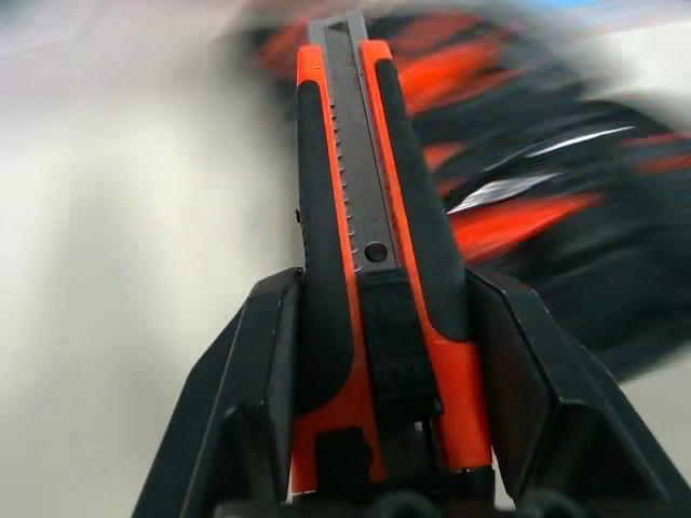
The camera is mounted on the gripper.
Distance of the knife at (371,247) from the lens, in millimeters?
Estimated at 96mm.

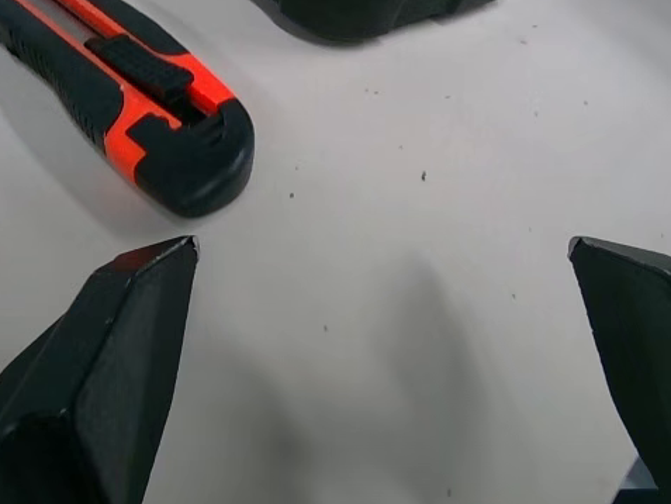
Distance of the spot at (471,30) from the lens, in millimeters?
Estimated at 212mm.

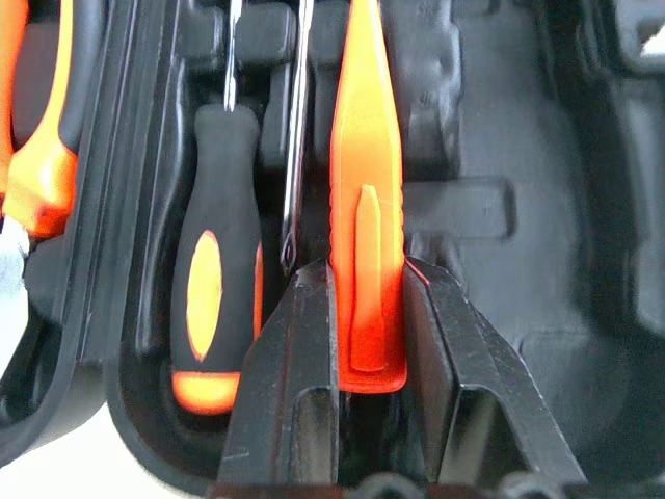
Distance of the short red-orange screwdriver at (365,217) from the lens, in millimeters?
Estimated at 86mm.

